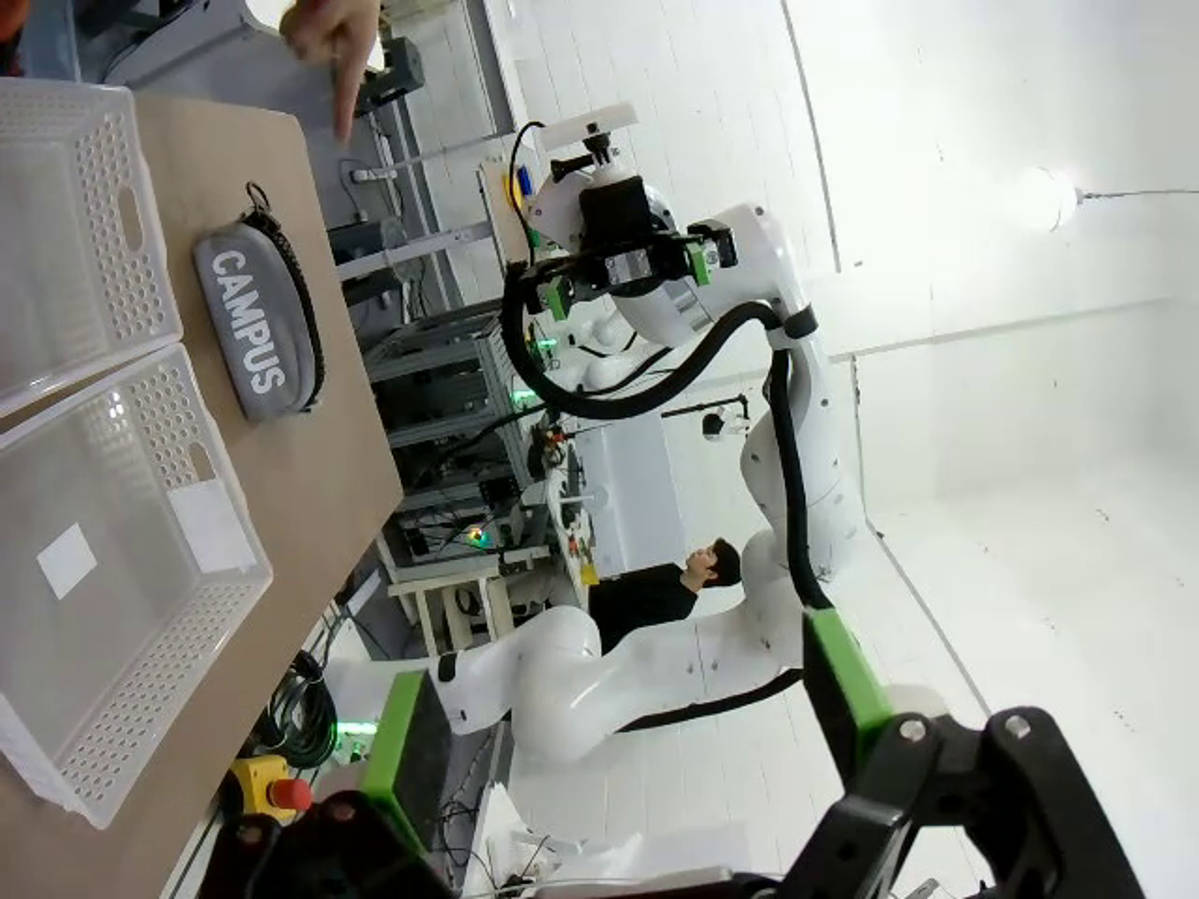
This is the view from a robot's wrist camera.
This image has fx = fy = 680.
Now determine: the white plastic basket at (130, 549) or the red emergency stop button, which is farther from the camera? The red emergency stop button.
